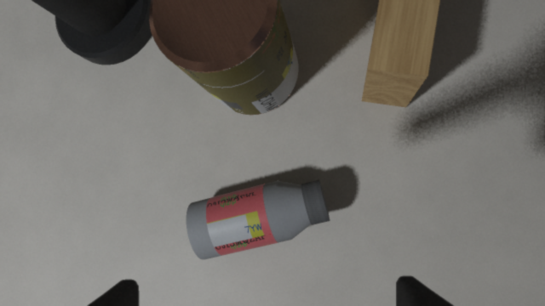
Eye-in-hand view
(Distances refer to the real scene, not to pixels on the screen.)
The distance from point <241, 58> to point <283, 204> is 10 centimetres.
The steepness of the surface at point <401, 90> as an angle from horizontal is 90°.
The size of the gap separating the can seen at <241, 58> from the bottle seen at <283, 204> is 6 centimetres.
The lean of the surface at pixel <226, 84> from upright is 0°.
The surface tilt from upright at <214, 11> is 90°.
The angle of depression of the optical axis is 77°.
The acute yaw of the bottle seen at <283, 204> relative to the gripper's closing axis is 13°.
